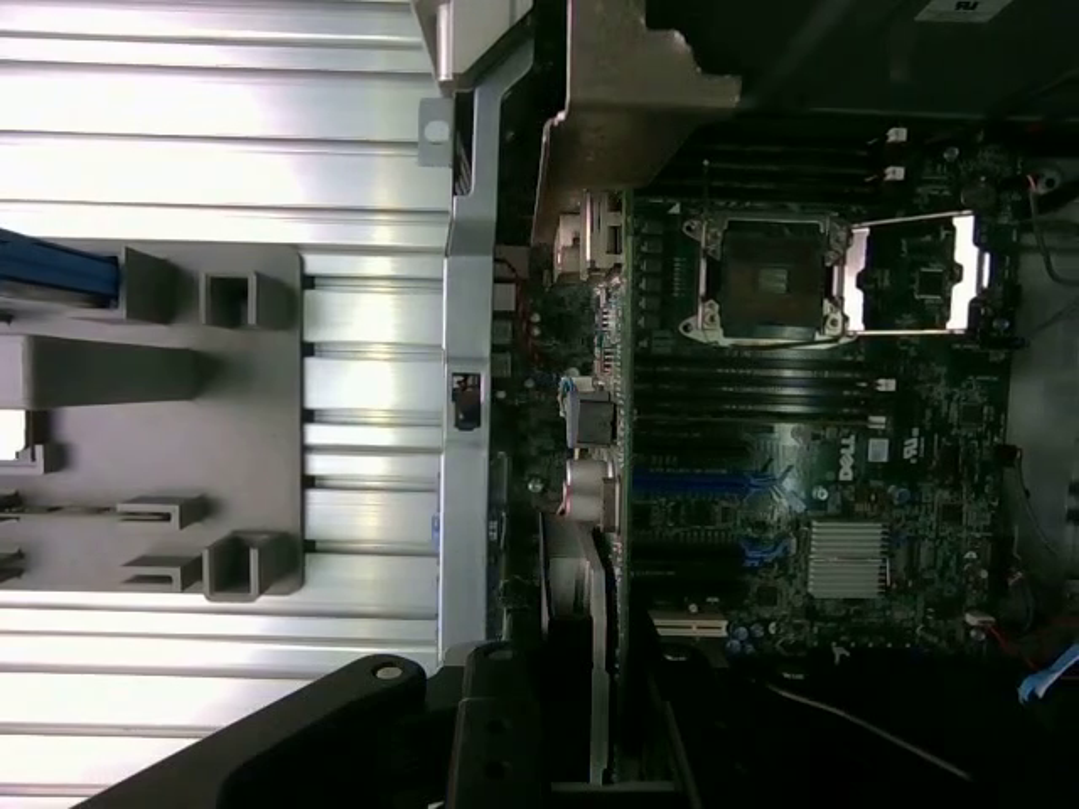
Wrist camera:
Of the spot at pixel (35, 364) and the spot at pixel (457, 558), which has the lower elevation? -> spot at pixel (35, 364)
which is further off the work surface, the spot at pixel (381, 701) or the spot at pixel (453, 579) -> spot at pixel (381, 701)
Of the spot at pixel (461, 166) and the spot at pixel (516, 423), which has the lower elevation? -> spot at pixel (516, 423)
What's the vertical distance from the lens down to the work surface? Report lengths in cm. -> 39.4
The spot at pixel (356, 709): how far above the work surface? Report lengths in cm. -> 30.7
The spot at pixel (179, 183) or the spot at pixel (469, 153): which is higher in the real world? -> spot at pixel (469, 153)
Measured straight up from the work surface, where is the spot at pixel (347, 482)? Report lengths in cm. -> 0.0
